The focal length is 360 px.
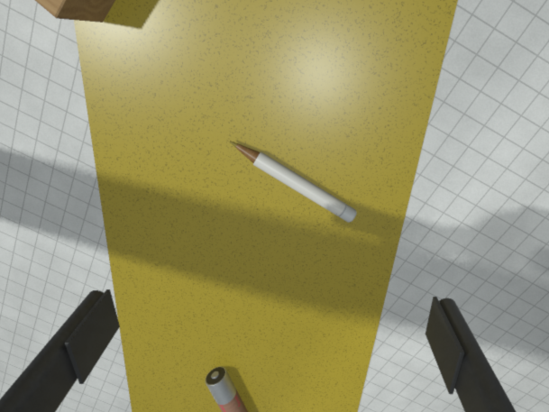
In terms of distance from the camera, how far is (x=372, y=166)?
0.21 meters

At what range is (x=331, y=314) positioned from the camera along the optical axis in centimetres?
26.6

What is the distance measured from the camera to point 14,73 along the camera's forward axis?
221 millimetres

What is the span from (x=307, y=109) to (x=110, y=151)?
12.8 cm

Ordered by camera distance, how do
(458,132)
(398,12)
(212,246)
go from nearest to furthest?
(398,12) < (458,132) < (212,246)

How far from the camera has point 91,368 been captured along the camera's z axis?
10.8 centimetres

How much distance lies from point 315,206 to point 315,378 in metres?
0.16

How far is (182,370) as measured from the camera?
0.31 m

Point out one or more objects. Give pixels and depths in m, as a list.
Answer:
- battery (225, 394): 0.292 m
- pen (297, 182): 0.216 m

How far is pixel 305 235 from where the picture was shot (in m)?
0.24

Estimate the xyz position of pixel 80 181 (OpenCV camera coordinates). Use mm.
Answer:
(-128, -16, 247)

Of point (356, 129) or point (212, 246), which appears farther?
point (212, 246)

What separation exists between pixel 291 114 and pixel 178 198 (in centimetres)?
9.4

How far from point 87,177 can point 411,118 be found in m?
0.21

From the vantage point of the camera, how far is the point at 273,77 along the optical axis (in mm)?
201

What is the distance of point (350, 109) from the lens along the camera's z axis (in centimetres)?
20.2

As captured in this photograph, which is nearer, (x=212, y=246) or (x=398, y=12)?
(x=398, y=12)

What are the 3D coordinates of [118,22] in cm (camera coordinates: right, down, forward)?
(-8.5, -10.1, 20.1)
